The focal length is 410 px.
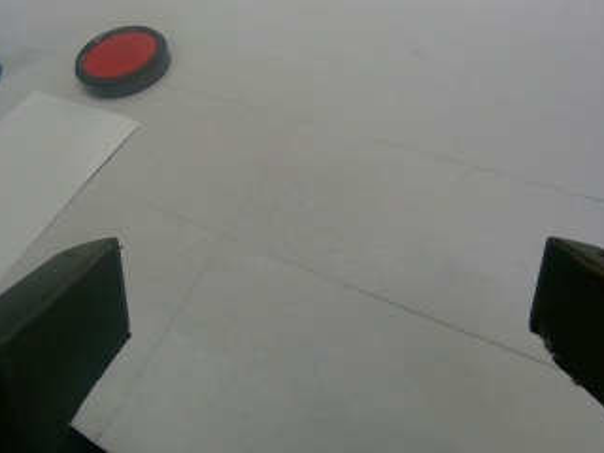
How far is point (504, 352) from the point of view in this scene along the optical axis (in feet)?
0.57

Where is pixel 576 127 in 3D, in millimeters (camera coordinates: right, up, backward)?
(154, 56, -234)

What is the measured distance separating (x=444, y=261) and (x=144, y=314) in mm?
147

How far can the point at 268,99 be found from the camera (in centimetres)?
27.1

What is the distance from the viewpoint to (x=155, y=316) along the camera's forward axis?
196 mm

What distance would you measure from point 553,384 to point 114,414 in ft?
0.59

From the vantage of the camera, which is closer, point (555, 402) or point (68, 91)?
point (555, 402)

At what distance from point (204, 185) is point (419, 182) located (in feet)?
0.40

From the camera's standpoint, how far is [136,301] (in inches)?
7.91

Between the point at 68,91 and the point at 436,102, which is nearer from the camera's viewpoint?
the point at 436,102

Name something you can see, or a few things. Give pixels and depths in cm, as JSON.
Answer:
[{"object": "sheet", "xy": [2, 191], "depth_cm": 24.8}]

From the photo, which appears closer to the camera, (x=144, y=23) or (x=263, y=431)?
(x=263, y=431)

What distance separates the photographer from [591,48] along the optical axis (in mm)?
267

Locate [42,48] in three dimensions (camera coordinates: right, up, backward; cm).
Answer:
(-21.5, 14.8, -33.1)

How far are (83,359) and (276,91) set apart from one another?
0.765 feet

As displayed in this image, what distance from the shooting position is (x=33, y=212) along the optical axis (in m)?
0.24

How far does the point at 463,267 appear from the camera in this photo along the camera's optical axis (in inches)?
7.67

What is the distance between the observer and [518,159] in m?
0.23
